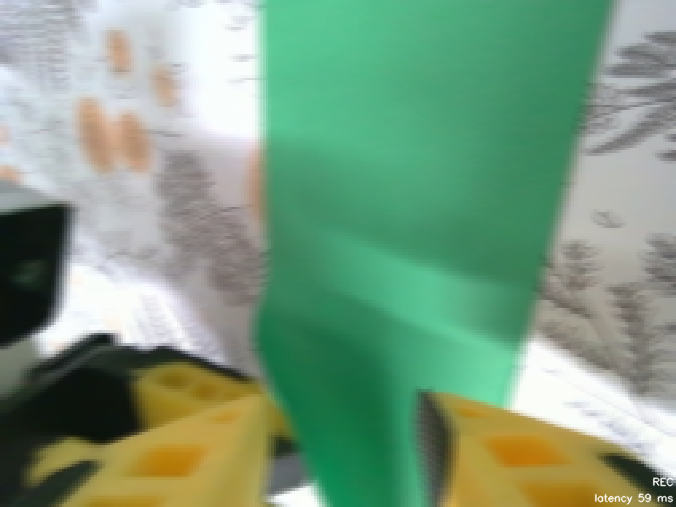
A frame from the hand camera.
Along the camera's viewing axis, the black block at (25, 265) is 11.5 cm out.
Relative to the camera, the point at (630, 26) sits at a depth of 7.5 cm.
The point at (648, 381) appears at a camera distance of 8.9 cm.
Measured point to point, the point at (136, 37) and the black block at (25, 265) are 11.0 cm apart.
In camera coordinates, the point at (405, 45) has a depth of 10.2 cm.
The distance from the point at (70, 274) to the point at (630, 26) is 36.1 cm.
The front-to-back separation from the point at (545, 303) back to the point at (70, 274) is 21.8 cm.
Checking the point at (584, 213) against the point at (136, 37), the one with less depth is the point at (584, 213).
